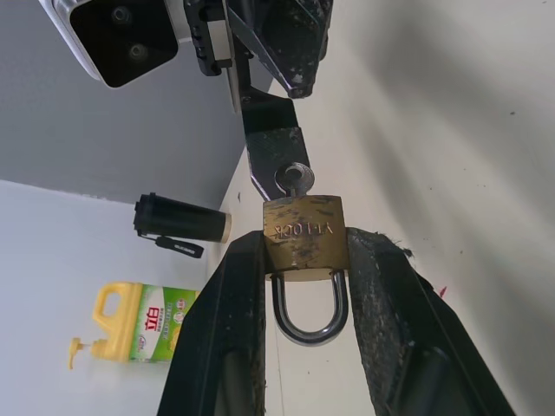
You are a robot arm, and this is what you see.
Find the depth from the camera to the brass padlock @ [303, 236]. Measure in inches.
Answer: 3.7
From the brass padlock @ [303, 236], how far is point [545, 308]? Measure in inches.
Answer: 4.3
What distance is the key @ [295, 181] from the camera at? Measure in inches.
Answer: 4.7
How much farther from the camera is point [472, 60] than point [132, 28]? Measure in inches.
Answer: 1.5
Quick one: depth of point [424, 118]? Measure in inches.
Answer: 8.3
